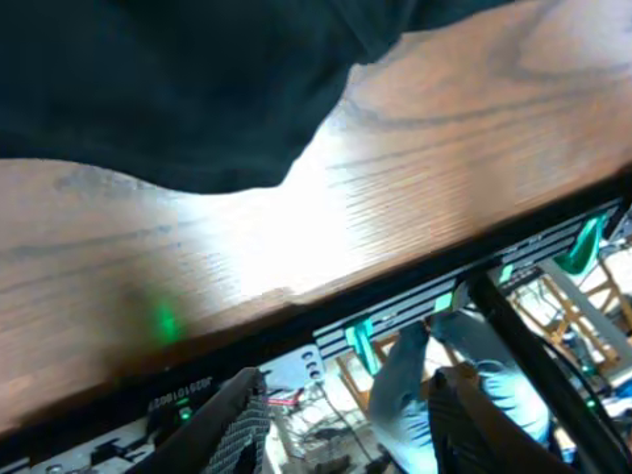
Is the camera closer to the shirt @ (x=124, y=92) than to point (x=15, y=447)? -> Yep
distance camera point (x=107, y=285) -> 23.6cm
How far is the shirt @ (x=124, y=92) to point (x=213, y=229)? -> 9.0cm
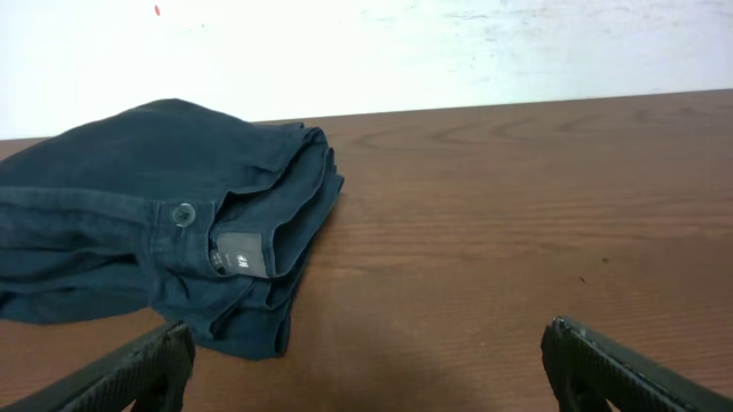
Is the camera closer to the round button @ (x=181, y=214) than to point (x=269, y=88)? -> Yep
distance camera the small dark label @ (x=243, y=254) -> 24.4cm
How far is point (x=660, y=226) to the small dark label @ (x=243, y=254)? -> 39.8cm
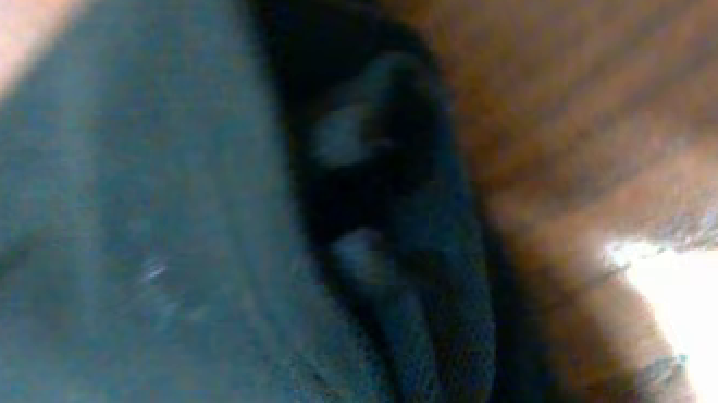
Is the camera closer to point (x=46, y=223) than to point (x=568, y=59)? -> Nope
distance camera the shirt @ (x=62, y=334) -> 19.0cm
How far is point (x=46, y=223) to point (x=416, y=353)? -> 11.4cm
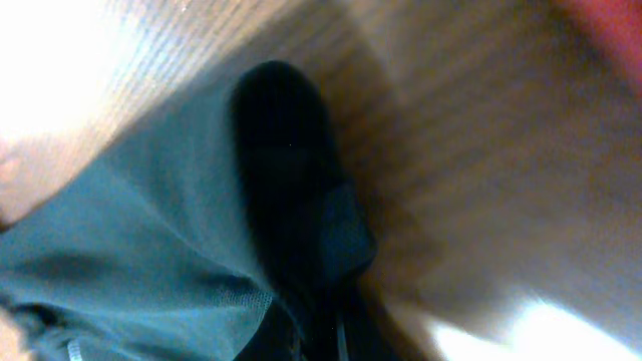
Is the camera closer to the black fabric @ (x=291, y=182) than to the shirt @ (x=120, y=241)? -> Yep
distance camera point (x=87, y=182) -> 18.0cm
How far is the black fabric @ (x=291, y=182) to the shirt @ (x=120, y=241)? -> 13.6cm
